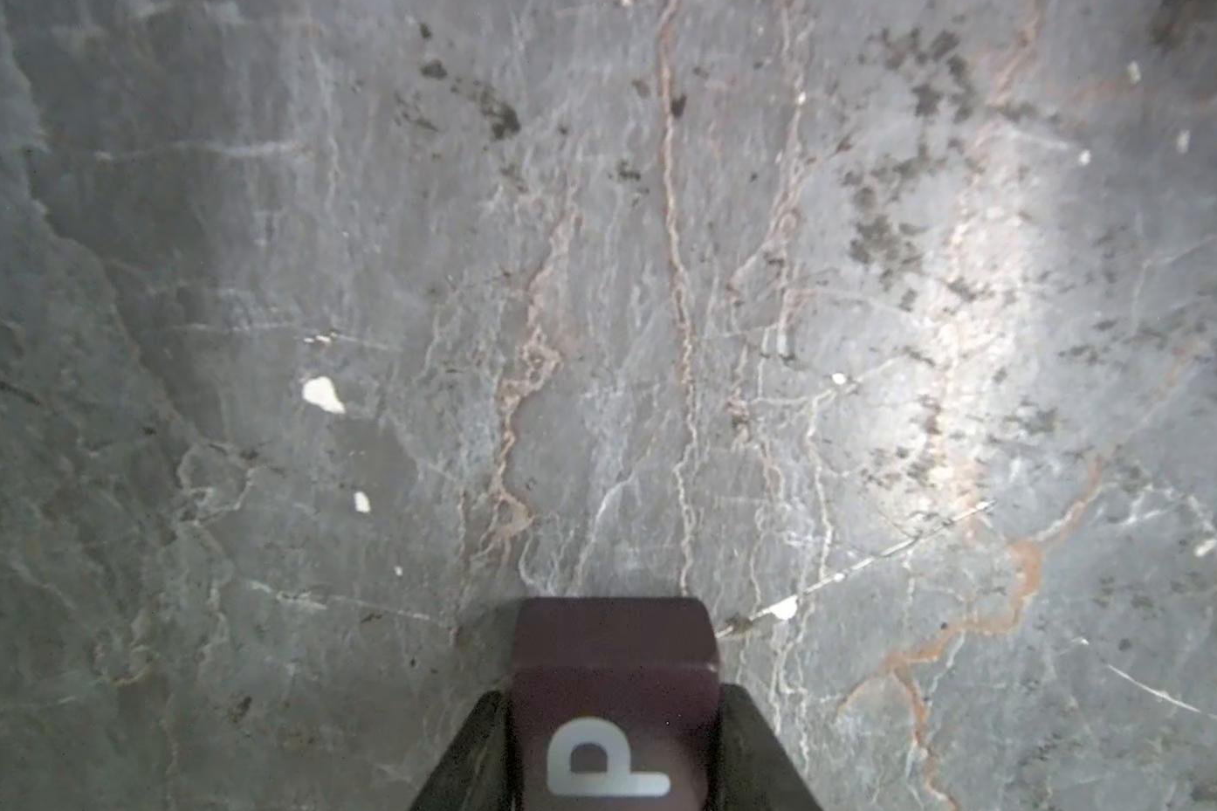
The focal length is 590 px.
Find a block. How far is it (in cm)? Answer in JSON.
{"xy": [615, 659], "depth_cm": 8.2}
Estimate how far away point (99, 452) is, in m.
0.087
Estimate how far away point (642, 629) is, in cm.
8.7
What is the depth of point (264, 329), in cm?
8.3
